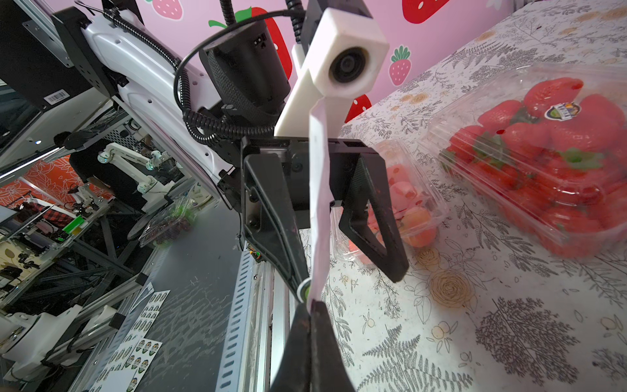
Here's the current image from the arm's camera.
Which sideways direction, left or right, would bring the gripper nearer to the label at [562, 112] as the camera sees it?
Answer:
right
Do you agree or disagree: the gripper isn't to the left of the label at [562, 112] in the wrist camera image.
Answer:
disagree
